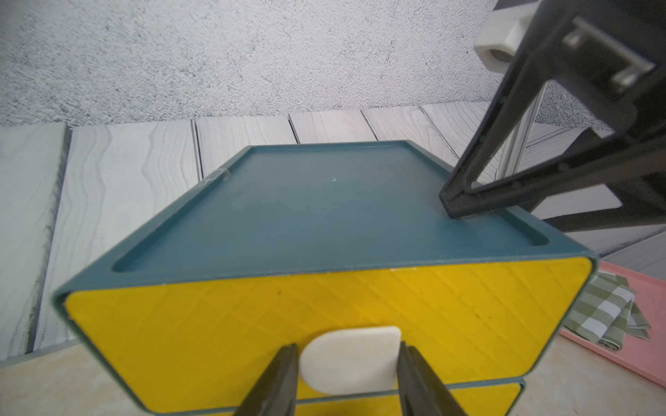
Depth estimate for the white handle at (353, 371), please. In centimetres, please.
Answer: Estimated at 9.0 cm.
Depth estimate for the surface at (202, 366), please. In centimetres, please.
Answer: Estimated at 9.0 cm.
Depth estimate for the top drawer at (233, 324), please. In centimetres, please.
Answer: Estimated at 8.3 cm.
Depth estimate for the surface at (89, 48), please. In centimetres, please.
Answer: Estimated at 25.2 cm.
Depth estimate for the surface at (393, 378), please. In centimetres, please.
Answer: Estimated at 9.2 cm.
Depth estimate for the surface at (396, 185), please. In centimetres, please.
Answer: Estimated at 15.3 cm.
